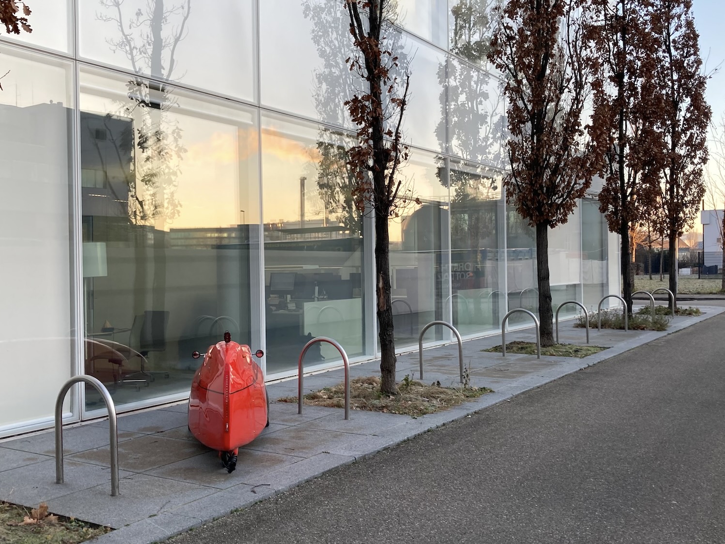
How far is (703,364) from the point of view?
11.4m

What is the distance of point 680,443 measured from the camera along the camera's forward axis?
649 centimetres

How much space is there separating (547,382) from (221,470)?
5526 millimetres

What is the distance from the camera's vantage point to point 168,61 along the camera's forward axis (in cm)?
841

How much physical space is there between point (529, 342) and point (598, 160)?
360 centimetres

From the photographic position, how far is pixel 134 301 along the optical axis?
26.2ft

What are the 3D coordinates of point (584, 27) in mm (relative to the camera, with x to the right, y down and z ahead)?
(4321, -4760, 14007)

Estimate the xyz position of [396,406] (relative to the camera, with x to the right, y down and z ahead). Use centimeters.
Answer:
(37, 149, 797)

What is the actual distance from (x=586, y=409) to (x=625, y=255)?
11.7m

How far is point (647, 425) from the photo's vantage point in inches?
285

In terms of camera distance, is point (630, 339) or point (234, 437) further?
point (630, 339)

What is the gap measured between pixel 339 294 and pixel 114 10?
538 cm

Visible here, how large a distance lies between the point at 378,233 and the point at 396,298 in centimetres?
465

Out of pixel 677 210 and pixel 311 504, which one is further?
pixel 677 210

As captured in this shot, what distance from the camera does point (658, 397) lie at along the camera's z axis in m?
8.72

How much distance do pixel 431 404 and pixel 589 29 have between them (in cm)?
910

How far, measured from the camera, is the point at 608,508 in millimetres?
4748

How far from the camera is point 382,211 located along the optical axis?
28.7 ft

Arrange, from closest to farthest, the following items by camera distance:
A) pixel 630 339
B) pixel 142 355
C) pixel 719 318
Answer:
pixel 142 355, pixel 630 339, pixel 719 318

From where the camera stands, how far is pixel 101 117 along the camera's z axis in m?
7.72

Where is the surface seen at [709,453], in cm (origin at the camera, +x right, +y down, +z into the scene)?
(295, 154, 613)

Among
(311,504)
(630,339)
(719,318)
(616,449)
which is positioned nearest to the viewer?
(311,504)

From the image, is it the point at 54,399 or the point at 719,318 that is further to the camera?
the point at 719,318
